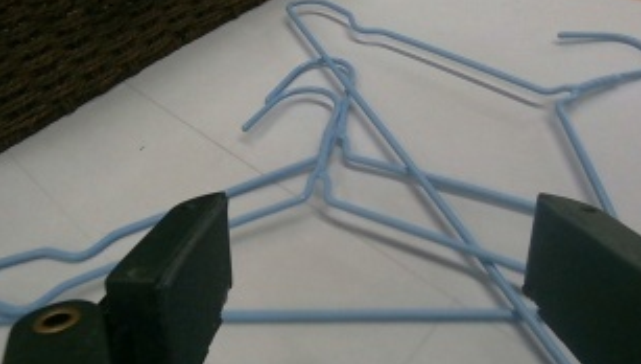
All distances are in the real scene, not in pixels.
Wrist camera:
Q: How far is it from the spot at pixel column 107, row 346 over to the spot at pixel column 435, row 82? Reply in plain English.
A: About 27.9 cm, straight-line.
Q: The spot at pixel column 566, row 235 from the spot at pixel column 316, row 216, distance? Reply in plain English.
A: My estimate is 16.4 cm.
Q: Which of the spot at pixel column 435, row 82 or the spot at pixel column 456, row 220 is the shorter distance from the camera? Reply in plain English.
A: The spot at pixel column 456, row 220, by the look of it.
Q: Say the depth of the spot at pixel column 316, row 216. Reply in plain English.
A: I'd say 24.2 cm.
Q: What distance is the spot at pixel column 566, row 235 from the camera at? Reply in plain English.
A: The camera is 8.7 cm from the spot at pixel column 566, row 235.
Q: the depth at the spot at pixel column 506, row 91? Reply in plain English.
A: Around 29.0 cm.
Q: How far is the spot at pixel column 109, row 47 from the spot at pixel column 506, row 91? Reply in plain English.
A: Somewhere around 27.4 cm.
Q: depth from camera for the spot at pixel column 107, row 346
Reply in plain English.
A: Its depth is about 6.1 cm.
